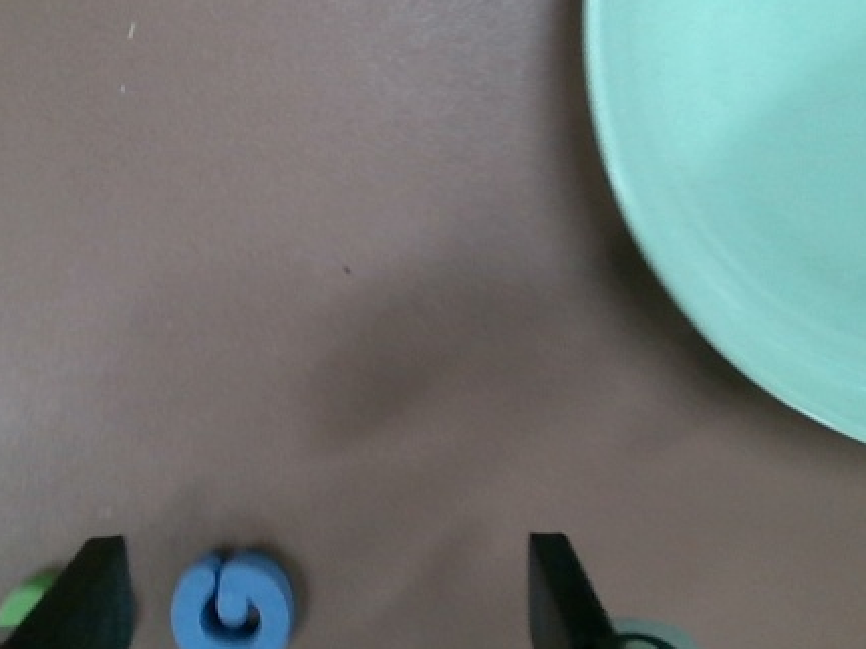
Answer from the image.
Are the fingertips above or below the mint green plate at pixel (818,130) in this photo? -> In the photo, the fingertips are below the mint green plate at pixel (818,130).
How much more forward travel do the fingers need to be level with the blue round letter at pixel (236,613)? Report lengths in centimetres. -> Looks like 3.5 centimetres.
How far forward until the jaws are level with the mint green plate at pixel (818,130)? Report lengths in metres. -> About 0.034 metres, forward only.
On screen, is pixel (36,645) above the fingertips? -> No.
